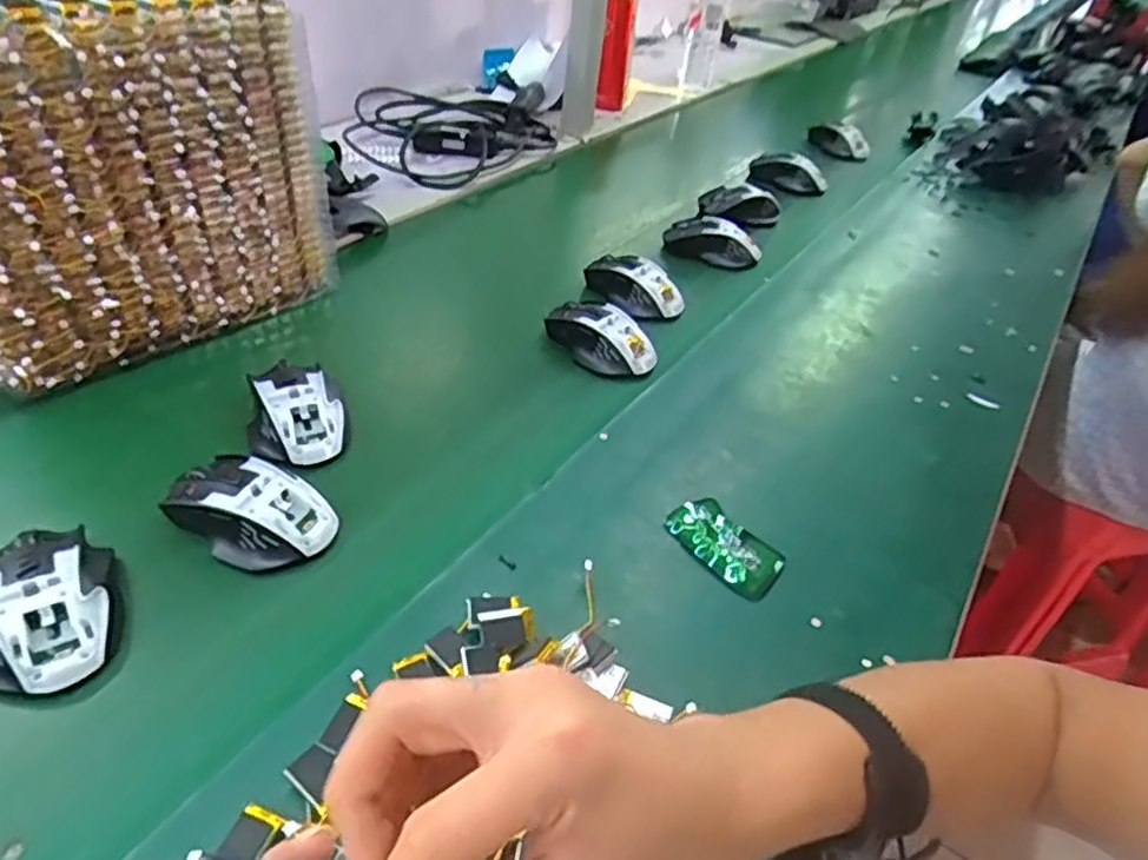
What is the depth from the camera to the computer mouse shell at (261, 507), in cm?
50.8
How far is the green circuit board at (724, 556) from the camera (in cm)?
53.4
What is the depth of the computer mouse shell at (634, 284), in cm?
81.4
